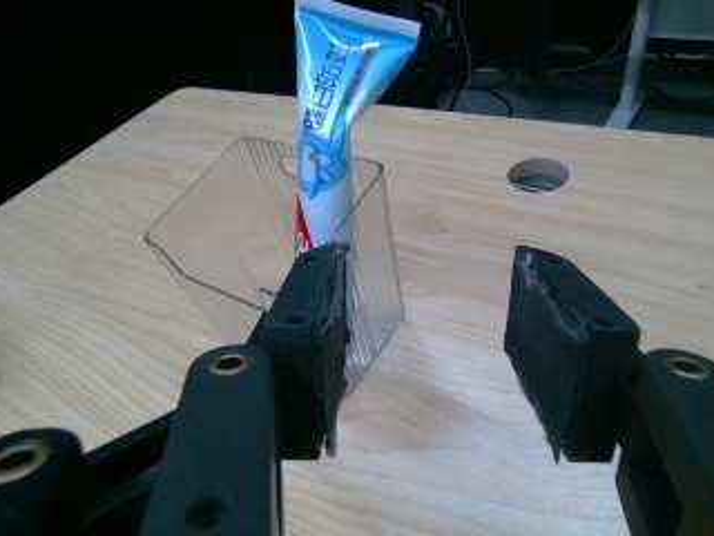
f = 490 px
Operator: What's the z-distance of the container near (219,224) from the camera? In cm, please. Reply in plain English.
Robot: Seen from the camera, the container near (219,224) lies at a depth of 31.0 centimeters.
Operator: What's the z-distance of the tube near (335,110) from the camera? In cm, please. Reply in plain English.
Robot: Seen from the camera, the tube near (335,110) lies at a depth of 21.5 centimeters.
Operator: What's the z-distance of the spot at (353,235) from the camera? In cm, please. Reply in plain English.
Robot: Seen from the camera, the spot at (353,235) lies at a depth of 24.2 centimeters.
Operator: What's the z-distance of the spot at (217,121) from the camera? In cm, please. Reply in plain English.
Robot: Seen from the camera, the spot at (217,121) lies at a depth of 61.3 centimeters.
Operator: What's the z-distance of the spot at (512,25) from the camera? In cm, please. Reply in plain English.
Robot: Seen from the camera, the spot at (512,25) lies at a depth of 153.3 centimeters.
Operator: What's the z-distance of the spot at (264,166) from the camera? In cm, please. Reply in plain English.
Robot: Seen from the camera, the spot at (264,166) lies at a depth of 31.3 centimeters.
